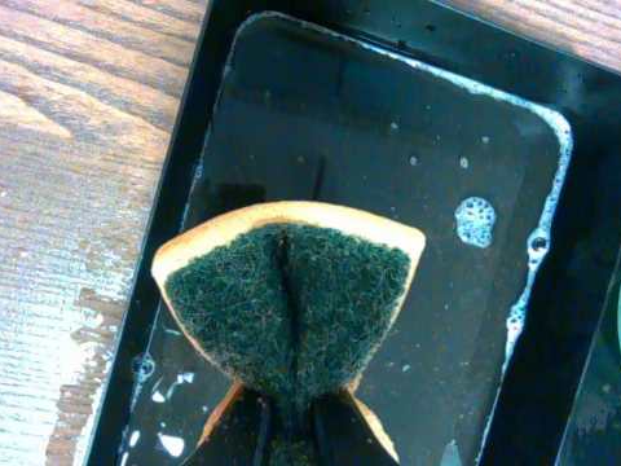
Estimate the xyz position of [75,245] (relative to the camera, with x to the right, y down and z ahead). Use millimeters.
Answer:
(-101, 5, 176)

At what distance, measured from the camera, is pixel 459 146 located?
202 mm

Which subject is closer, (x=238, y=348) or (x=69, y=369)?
(x=238, y=348)

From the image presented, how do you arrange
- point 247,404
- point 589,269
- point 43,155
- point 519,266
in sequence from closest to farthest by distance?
point 247,404
point 43,155
point 589,269
point 519,266

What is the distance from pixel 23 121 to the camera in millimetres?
169

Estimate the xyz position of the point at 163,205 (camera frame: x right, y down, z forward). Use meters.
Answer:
(-0.057, -0.011, 0.161)

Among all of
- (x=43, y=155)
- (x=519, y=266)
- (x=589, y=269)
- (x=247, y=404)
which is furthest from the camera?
(x=519, y=266)

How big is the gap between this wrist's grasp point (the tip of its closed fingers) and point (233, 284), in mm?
29

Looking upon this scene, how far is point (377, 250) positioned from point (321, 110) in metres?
0.121

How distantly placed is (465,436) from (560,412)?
0.048 metres

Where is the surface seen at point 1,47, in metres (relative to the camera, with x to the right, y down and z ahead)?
(-0.127, -0.077, 0.166)

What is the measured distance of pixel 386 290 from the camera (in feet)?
0.269

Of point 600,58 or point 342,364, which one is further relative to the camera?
point 600,58

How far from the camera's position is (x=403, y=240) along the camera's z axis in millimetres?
85

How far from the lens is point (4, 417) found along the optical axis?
0.174 metres

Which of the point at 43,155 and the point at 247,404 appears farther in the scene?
the point at 43,155

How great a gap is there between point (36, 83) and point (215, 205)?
8.9 centimetres

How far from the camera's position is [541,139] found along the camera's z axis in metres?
0.211

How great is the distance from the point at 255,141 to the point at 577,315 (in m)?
0.163

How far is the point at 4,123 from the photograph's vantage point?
0.168 metres

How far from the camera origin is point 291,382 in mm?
77

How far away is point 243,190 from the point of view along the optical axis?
185mm

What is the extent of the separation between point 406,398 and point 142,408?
0.406ft

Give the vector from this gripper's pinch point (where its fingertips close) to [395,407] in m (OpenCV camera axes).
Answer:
(0.046, 0.051, 0.110)

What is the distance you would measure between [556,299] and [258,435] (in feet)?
0.607

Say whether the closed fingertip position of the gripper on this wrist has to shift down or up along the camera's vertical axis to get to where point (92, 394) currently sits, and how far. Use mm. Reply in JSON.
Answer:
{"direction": "down", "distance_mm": 37}

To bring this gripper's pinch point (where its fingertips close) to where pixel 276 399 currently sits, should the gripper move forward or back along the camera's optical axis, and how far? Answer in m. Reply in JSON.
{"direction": "back", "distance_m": 0.019}
